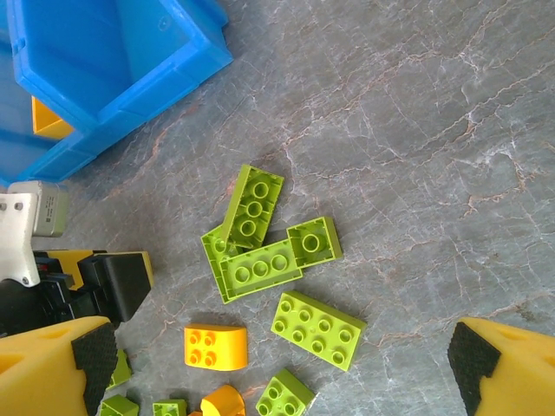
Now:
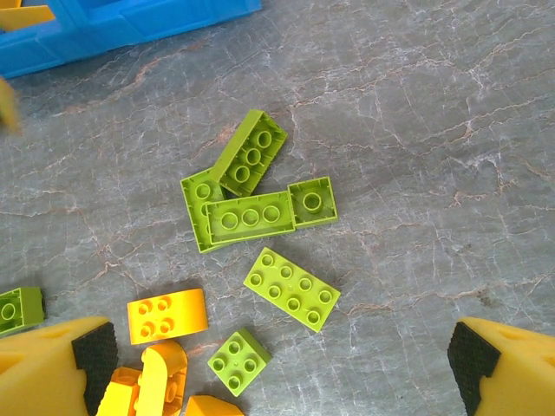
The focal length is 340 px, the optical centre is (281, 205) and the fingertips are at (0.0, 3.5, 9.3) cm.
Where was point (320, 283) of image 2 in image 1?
[339, 322]
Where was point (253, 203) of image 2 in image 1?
[262, 253]
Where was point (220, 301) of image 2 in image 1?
[260, 345]
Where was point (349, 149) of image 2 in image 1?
[346, 175]
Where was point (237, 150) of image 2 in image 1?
[236, 208]
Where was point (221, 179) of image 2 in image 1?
[228, 239]
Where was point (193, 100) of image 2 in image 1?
[200, 160]
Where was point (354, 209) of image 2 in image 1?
[363, 236]
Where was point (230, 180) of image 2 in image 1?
[238, 236]
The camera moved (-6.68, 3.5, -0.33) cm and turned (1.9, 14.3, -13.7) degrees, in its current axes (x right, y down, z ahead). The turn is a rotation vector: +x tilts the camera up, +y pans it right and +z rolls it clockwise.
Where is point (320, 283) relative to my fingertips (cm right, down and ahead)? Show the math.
Match in image 1: (339, 322)
Lens distortion: small
With the camera's turn undone = (339, 322) rotated by (-1.9, -14.3, 13.7) degrees = (223, 335)
Disparity in x = 223 - 320 = -97 px
Pixels from centre = 223 - 281 = -58 px
Depth = (focal length · move right - pixels from centre · move ahead) / disparity = (340 · (-6.68) - (-58) · (-0.33)) / (-97) = (-2271.2 - 19.14) / (-97) = -2290.34 / (-97) = 23.6 cm
Right of the camera = (x - centre x) · depth / focal length = (320 - 281) · 23.6 / 340 = 2.7 cm
Down from the camera = (y - centre y) · depth / focal length = (283 - 205) · 23.6 / 340 = 5.4 cm
Offset = (right, down, depth) - fingertips = (2.7, 5.4, 23.6) - (0.0, 3.5, 9.3) = (2.7, 1.9, 14.3) cm
If I closed now, would that point be between the fingertips? no
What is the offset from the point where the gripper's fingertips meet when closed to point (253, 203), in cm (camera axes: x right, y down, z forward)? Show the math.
Match in image 1: (262, 253)
Lens distortion: small
With the camera's turn undone = (262, 253) rotated by (-1.9, -14.3, 13.7) degrees = (161, 251)
Disparity in x = 161 - 253 = -92 px
Pixels from centre = 161 - 281 = -120 px
Depth = (focal length · move right - pixels from centre · move ahead) / disparity = (340 · (-6.68) - (-120) · (-0.33)) / (-92) = (-2271.2 - 39.6) / (-92) = -2310.8 / (-92) = 25.1 cm
Right of the camera = (x - centre x) · depth / focal length = (253 - 281) · 25.1 / 340 = -2.1 cm
Down from the camera = (y - centre y) · depth / focal length = (203 - 205) · 25.1 / 340 = -0.1 cm
Offset = (right, down, depth) - fingertips = (-2.1, -0.1, 25.1) - (0.0, 3.5, 9.3) = (-2.1, -3.6, 15.8) cm
If I closed now, would that point be between the fingertips? no
